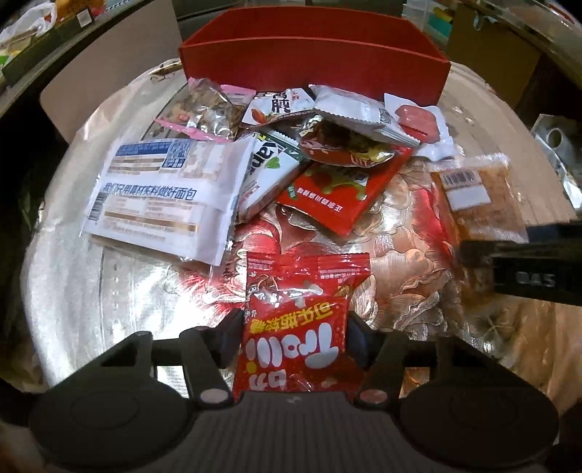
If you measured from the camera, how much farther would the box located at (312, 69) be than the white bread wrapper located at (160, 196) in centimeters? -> ~6.8 centimetres.
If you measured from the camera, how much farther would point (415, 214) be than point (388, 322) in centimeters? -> ~3.1 centimetres.
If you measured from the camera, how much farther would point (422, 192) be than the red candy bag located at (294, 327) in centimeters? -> ~6.3 centimetres.
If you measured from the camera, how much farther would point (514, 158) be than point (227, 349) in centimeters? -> ~11.7 centimetres.
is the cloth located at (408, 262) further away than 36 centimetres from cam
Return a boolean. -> False
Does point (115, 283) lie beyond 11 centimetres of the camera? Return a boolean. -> True
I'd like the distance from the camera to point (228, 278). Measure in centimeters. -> ~17.4 centimetres.
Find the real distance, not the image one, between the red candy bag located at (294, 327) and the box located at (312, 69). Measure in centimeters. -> ~24.6 centimetres.
